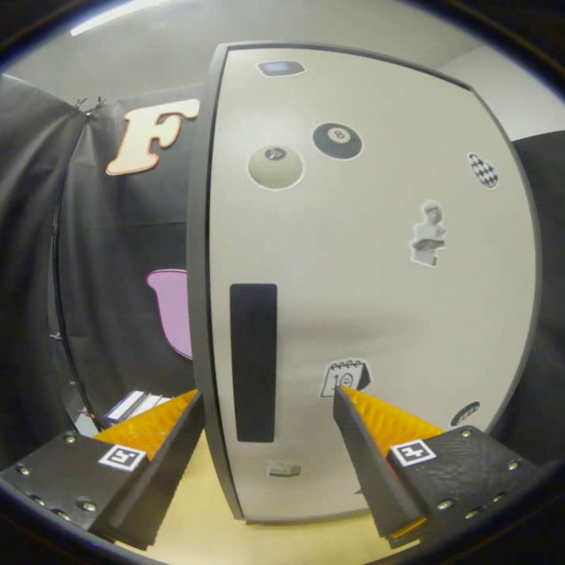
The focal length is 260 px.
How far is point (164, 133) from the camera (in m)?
0.598
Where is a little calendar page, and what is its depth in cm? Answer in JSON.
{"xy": [345, 377], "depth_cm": 20.1}
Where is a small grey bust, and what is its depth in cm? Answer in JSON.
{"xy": [428, 235], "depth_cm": 18.7}
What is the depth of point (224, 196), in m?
0.186
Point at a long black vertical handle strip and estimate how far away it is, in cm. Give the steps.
Location: (253, 362)
Edge pixels: (231, 362), (276, 362)
Apparent span = 276 − 231 = 45 px
True span ≈ 3.6 cm
Depth = focal length × true span ÷ apparent span = 260 × 3.6 ÷ 45 = 20.8 cm
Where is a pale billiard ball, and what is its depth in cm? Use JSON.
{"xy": [275, 167], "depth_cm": 18.3}
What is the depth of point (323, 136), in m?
0.178
